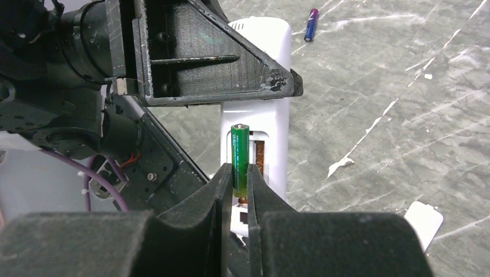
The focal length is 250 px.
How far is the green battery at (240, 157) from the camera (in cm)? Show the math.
True size ≈ 4.3 cm
Edge pixels: (240, 124), (240, 197)
Size in the image = 197 - 124 = 73 px
Depth = focal length · true size / size in the image = 250 · 4.3 / 73 = 14.7 cm
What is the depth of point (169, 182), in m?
0.351
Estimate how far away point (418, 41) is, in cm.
27.8
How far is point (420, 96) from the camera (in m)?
0.264
